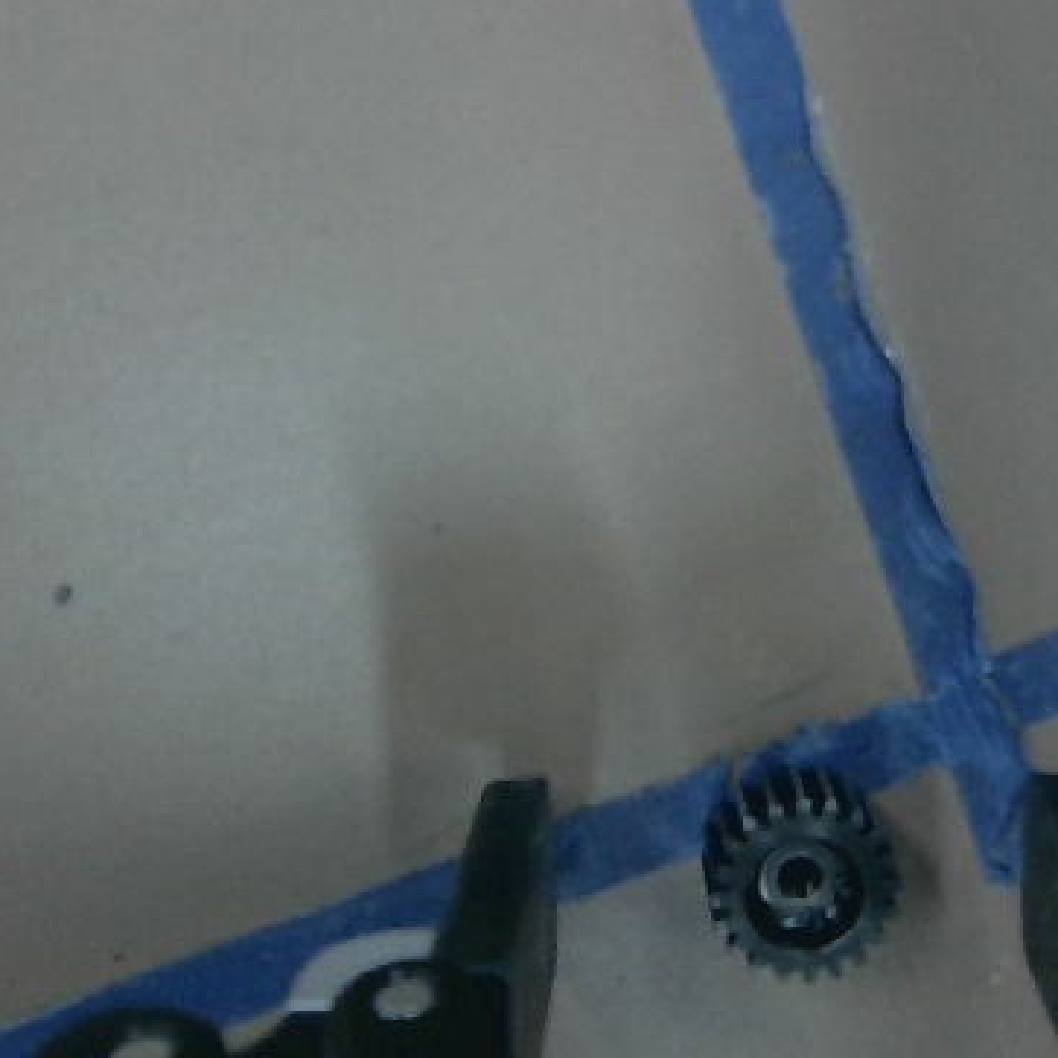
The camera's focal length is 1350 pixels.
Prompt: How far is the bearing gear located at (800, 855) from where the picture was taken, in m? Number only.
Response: 0.15

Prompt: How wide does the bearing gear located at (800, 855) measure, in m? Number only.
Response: 0.02

